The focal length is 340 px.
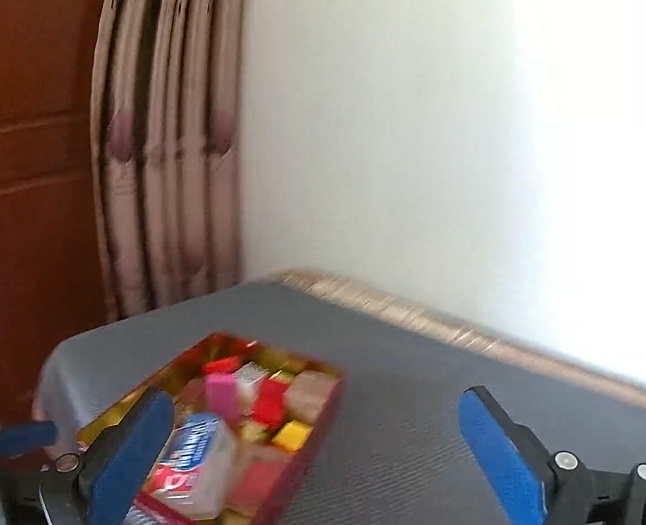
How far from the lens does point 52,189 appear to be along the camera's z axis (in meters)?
0.70

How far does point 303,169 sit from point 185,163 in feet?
1.15

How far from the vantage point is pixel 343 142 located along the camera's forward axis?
68.8cm

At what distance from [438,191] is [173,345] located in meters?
0.50

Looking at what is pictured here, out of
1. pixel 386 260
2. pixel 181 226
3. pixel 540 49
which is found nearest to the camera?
pixel 540 49

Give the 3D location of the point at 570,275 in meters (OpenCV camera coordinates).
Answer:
(0.395, 0.014, 0.443)

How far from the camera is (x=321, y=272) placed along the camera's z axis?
30.60 inches

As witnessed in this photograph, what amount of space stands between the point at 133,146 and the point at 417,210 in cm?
71.0

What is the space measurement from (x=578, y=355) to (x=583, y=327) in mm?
48

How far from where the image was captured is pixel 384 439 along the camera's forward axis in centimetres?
29.6

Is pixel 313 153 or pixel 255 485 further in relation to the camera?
pixel 313 153

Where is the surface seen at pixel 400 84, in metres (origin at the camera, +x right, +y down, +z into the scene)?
(0.148, -0.343, 0.583)

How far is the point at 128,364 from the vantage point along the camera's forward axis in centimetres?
39.9

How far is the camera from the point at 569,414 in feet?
0.98

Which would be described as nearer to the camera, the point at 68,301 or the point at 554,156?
the point at 554,156

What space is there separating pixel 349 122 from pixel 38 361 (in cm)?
106.4

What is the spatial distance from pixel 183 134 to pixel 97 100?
0.883ft

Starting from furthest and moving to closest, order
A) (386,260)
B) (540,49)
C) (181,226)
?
1. (181,226)
2. (386,260)
3. (540,49)

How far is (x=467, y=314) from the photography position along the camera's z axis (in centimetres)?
56.6

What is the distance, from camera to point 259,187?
87.2 cm

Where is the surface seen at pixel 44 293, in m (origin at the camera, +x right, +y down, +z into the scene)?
(-0.782, 0.074, 0.729)

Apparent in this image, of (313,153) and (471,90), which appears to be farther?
(313,153)

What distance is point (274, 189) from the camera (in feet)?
2.75
